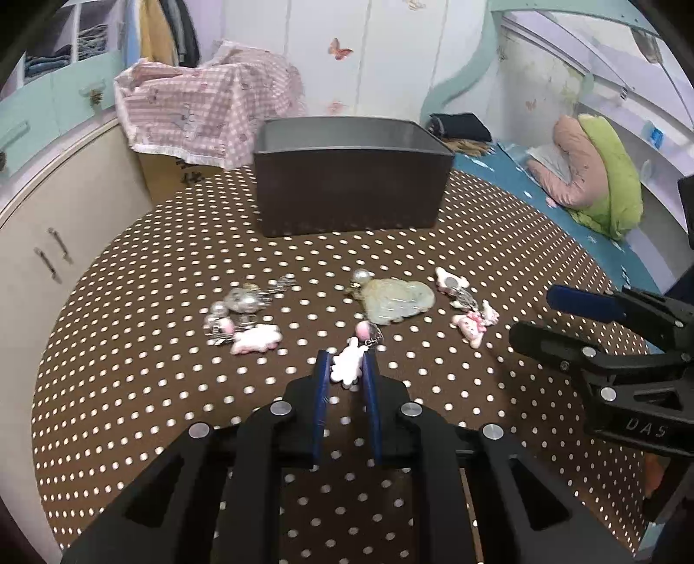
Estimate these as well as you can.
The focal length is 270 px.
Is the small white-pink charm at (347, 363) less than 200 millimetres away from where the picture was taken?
Yes

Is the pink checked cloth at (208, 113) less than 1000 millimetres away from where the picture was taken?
Yes

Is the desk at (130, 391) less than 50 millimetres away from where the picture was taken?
No

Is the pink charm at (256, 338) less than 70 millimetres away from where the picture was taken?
No

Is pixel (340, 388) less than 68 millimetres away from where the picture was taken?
No

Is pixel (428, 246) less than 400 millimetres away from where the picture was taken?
Yes

